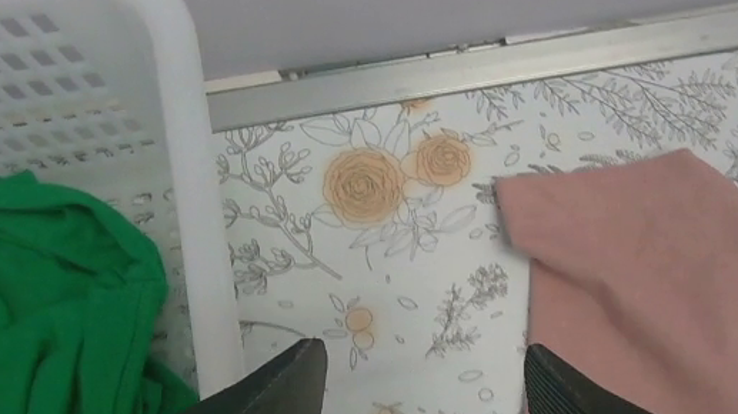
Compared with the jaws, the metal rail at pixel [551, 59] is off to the right.
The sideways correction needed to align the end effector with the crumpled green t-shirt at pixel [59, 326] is 15.1 cm to the left.
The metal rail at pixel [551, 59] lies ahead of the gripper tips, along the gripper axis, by 19.4 cm.
